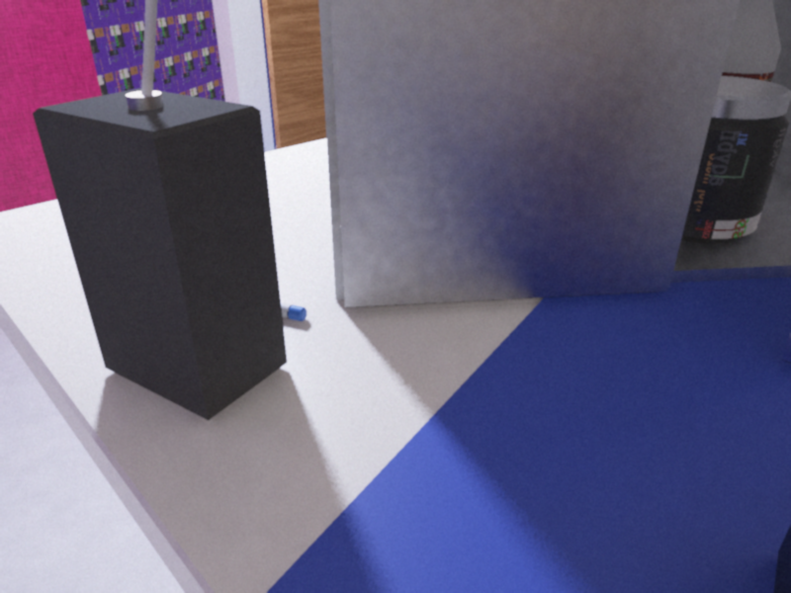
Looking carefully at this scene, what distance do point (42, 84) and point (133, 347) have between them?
82.29 inches

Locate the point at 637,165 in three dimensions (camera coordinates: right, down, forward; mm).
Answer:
(132, -72, 335)

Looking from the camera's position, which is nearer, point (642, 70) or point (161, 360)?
point (161, 360)

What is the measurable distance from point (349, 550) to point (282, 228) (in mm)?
301

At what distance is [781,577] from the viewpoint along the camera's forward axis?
0.195m

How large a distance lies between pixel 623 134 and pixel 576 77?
0.042 metres

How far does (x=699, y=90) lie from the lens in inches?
12.52

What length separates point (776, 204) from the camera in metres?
0.491

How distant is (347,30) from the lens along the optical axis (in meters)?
0.288

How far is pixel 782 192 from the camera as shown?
515 mm

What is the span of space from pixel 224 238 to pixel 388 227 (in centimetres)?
10.8

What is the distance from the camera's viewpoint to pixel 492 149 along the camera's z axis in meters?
0.323

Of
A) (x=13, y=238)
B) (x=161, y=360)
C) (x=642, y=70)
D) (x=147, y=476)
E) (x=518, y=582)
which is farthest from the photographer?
(x=13, y=238)

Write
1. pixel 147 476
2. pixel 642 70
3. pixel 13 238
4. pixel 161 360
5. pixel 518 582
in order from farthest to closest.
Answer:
pixel 13 238, pixel 642 70, pixel 161 360, pixel 147 476, pixel 518 582

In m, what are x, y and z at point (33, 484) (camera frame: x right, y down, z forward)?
(-0.727, 0.378, 1.231)

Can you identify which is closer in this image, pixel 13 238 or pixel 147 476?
pixel 147 476

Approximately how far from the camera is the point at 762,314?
1.173 ft

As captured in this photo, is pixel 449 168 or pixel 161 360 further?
pixel 449 168

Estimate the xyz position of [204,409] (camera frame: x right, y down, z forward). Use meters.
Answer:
(-0.085, 0.050, 0.273)

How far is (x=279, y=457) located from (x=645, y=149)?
246mm

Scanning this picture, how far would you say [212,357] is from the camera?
0.872 feet

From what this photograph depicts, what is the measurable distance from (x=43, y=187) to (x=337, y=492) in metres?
2.225

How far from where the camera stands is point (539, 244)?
0.353 m
